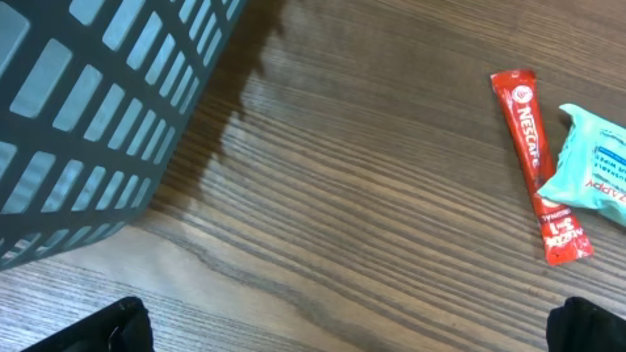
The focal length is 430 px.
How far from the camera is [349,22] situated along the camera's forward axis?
34.0cm

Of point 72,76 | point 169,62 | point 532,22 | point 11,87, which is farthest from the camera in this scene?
point 532,22

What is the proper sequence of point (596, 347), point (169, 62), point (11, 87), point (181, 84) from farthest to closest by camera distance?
point (181, 84) > point (169, 62) > point (11, 87) > point (596, 347)

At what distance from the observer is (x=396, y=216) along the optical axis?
31.9 centimetres

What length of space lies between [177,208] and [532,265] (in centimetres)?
27.0

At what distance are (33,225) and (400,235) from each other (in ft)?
0.73

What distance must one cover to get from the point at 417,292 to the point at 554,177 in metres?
0.13

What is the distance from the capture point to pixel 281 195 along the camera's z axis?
32.5 cm

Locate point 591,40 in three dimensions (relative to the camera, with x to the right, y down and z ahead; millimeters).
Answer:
(232, -113, 329)

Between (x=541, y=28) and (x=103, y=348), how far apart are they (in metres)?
0.37

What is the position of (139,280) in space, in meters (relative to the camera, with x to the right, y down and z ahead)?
(-0.124, 0.075, 0.323)

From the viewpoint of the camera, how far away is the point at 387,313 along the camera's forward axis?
31.1 cm

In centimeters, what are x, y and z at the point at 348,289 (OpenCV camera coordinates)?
(2.7, 8.4, 31.5)

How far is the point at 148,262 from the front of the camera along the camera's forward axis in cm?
32.4

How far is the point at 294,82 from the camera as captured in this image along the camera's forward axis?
1.101 feet

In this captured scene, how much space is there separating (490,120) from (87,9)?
0.28 metres

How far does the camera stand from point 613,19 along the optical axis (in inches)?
13.00

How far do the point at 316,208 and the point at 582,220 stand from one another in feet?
0.68

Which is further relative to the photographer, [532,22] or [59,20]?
[532,22]

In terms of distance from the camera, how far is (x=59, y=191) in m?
0.20

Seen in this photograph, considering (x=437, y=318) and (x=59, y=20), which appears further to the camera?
(x=437, y=318)

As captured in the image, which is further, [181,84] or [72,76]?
[181,84]

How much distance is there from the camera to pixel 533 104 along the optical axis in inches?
12.37
